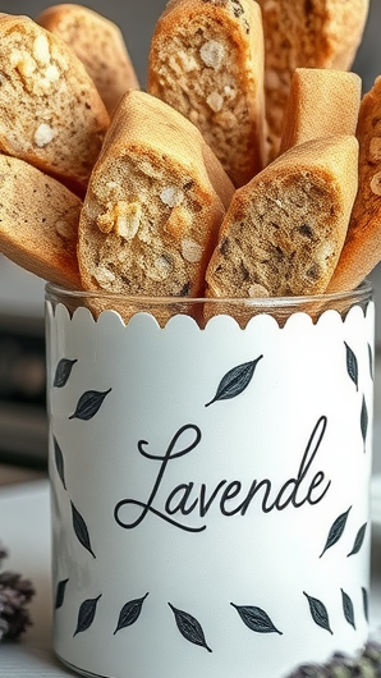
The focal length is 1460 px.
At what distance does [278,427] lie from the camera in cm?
56

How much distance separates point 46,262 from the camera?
0.57 metres

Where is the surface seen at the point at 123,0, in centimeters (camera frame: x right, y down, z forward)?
(-13, -66, 282)

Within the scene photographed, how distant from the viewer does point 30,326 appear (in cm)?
202

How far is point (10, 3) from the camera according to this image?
310cm

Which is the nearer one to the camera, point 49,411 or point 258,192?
point 258,192

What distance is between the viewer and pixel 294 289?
0.55 m

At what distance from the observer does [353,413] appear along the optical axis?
1.90ft

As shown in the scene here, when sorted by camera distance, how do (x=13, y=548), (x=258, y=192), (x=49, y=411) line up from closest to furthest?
(x=258, y=192) < (x=49, y=411) < (x=13, y=548)

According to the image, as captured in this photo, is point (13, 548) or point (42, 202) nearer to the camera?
point (42, 202)

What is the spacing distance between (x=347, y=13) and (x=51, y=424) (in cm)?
21

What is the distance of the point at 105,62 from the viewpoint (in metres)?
0.63

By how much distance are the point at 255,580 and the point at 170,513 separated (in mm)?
42

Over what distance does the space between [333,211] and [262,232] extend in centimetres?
3

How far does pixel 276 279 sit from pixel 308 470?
78 mm

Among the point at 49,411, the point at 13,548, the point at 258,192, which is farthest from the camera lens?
the point at 13,548

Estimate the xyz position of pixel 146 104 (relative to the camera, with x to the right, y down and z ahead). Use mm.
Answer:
(-17, -89, 551)

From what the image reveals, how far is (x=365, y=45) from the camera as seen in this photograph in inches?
95.7

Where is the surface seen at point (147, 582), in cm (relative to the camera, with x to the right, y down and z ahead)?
(-2, 9, 57)

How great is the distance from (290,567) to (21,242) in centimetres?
16

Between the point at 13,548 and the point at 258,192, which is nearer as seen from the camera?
the point at 258,192

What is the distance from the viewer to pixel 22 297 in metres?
1.99

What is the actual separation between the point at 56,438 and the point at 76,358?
0.13ft
